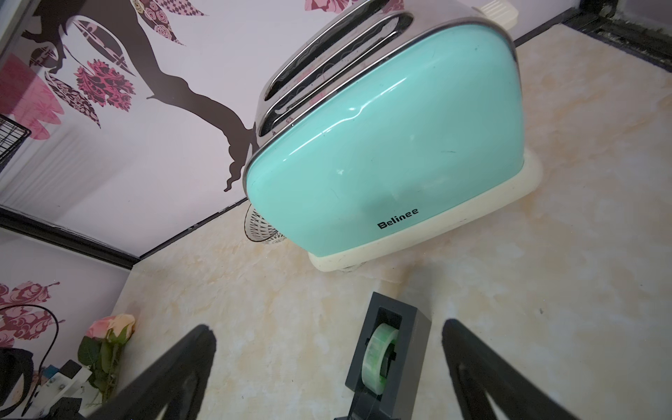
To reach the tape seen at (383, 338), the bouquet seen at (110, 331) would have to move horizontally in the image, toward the right.
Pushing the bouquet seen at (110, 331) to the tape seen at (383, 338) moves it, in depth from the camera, closer
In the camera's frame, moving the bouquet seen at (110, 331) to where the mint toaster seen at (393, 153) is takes 53 cm right, 30 cm up and 32 cm back.
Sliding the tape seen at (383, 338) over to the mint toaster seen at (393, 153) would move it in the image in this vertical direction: up.
